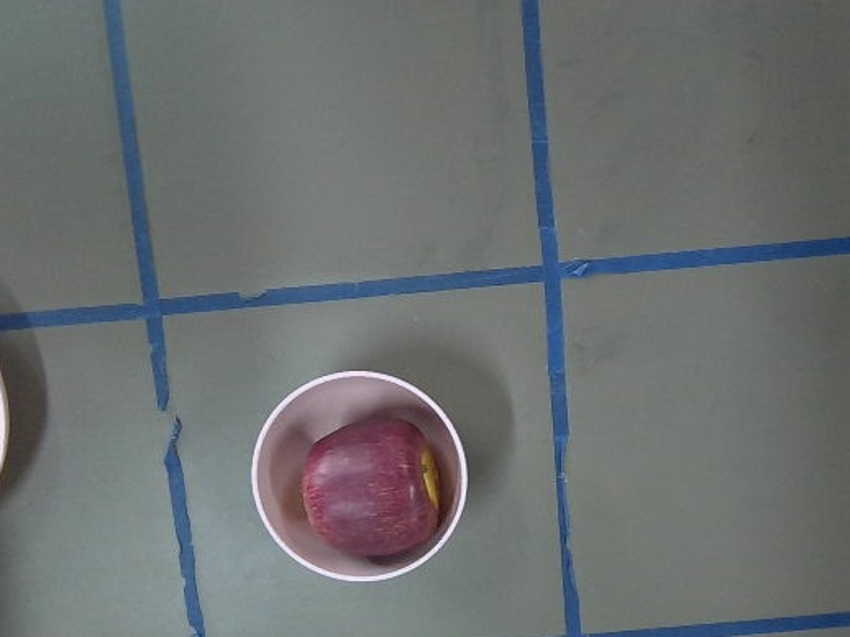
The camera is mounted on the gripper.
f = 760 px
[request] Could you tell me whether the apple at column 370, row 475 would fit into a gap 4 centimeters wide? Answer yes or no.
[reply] No
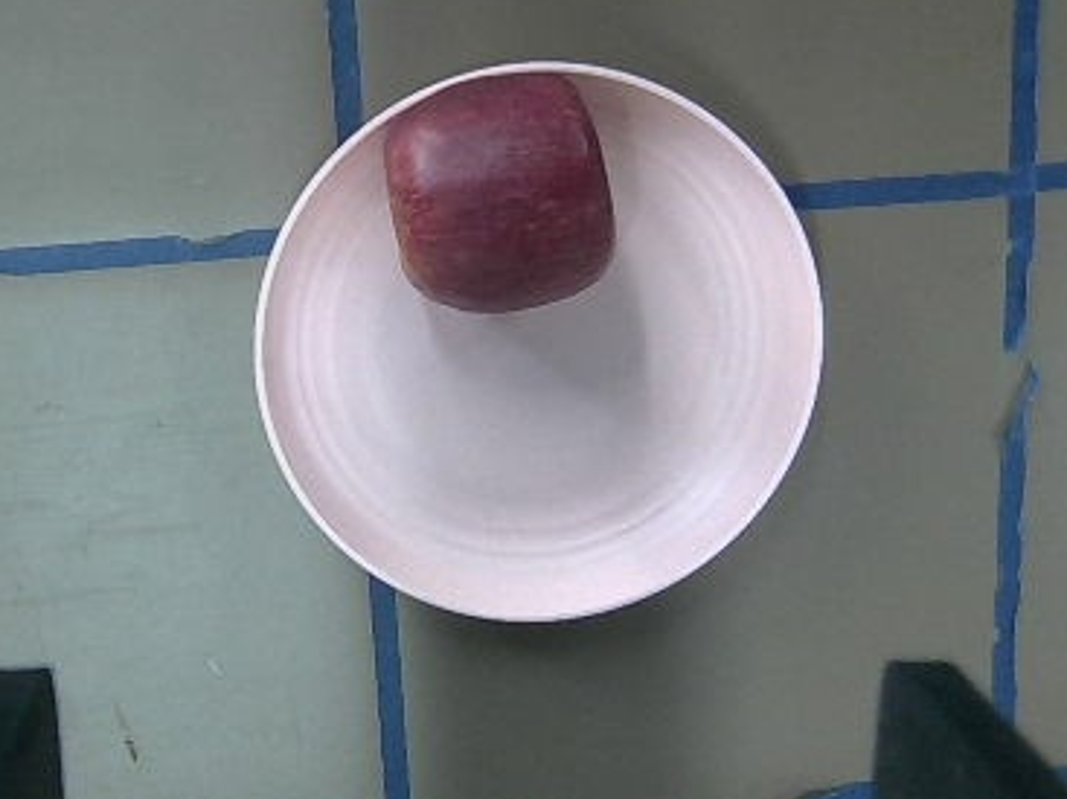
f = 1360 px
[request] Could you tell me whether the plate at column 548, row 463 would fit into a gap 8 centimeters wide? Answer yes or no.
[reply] No
